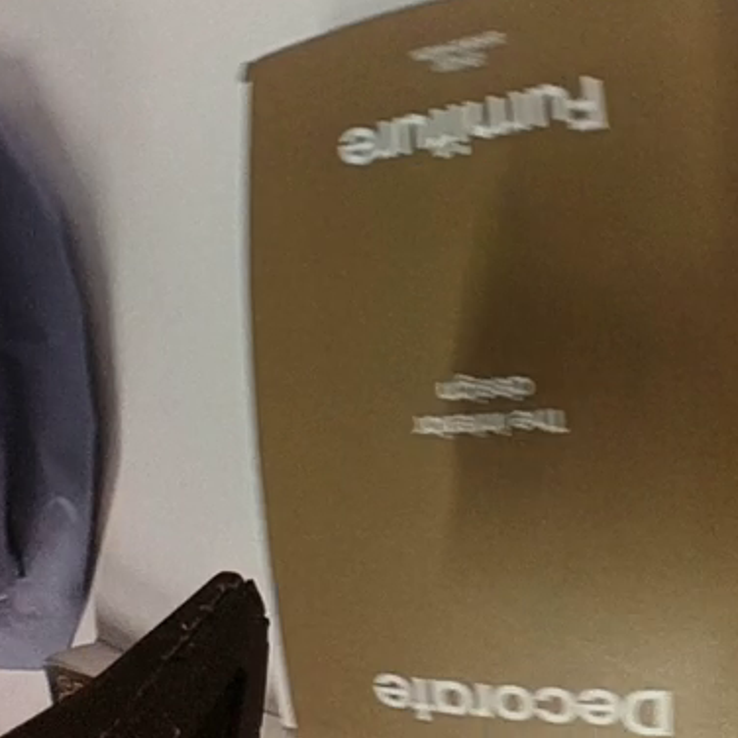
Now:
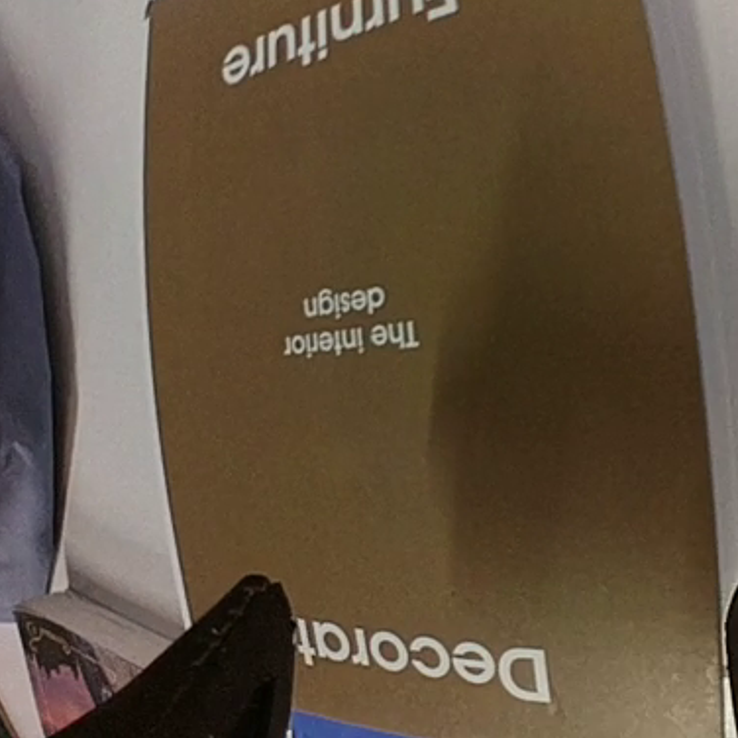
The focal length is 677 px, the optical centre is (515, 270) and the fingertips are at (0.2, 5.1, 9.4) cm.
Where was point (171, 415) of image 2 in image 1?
[280, 486]
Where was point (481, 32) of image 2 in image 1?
[628, 149]
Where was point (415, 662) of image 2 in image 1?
[539, 711]
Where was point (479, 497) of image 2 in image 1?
[615, 562]
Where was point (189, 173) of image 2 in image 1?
[303, 249]
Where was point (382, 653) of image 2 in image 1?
[505, 705]
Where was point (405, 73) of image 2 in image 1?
[550, 178]
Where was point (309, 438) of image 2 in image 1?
[440, 512]
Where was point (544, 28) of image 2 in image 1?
[688, 154]
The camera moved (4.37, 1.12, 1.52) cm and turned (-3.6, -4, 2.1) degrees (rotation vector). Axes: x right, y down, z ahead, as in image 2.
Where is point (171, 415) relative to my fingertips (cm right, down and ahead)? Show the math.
In image 1: (280, 486)
Lens distortion: too large to triangulate
Depth ≈ 17.1 cm
Right of the camera ≈ -9.7 cm
Down from the camera ≈ 4.1 cm
From the fingertips = (right, down, depth) − fingertips = (-9.7, 4.1, 17.1) − (0.2, 5.1, 9.4) = (-9.9, -1.0, 7.7) cm
If I closed now, would that point be between the fingertips? no
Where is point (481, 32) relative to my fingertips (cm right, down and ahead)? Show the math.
In image 1: (628, 149)
Lens distortion: small
Corrected for the turn = (628, 149) rotated by (3.6, 4, -2.1) degrees = (674, 97)
Parallax in x = 674 − 481 = 193 px
Pixels from centre = 674 − 515 = 159 px
Depth = (focal length × move right − pixels from centre × move ahead) ÷ parallax = (677 × 4.37 − 159 × 1.52) ÷ 193 = (2958.49 − 241.68) ÷ 193 = 2716.81 ÷ 193 = 14.1 cm
Right of the camera ≈ -0.7 cm
Down from the camera ≈ -5.2 cm
From the fingertips = (right, down, depth) − fingertips = (-0.7, -5.2, 14.1) − (0.2, 5.1, 9.4) = (-0.9, -10.3, 4.7) cm
If I closed now, would that point be between the fingertips? no
